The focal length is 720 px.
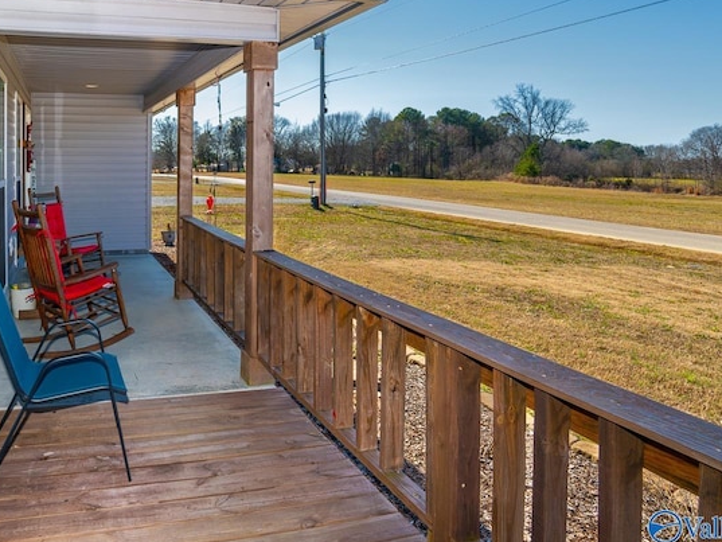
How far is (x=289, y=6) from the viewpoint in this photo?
12.5ft

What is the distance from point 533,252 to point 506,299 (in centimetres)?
472

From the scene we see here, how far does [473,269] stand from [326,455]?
8.20 meters

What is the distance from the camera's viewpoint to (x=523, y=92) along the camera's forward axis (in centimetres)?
3391

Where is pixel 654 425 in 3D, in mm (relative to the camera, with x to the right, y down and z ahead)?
(551, 291, 1371)

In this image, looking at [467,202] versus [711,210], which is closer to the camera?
[711,210]

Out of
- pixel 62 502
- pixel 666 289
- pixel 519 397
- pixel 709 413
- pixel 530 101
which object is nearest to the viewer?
pixel 519 397

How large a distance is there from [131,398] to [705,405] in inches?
153

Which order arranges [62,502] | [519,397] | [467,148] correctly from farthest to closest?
[467,148] > [62,502] > [519,397]

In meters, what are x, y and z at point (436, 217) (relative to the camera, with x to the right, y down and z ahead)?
(2.01, -1.44, 19.35)

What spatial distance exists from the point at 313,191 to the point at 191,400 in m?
23.4

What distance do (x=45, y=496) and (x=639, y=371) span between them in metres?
4.70

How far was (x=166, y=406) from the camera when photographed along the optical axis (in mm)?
3763

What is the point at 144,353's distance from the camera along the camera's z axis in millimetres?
4870

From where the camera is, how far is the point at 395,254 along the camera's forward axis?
12590 millimetres

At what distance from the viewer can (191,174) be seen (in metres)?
6.80

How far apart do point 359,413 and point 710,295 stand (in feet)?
26.5

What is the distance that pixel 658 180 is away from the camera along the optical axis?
26234 mm

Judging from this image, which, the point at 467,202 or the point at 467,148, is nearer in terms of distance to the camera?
the point at 467,202

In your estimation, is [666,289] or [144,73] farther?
[666,289]

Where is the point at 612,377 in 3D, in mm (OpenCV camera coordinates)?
(1988, 840, 5760)

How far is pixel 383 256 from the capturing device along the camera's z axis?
12.4 metres

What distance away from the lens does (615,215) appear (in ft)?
65.6
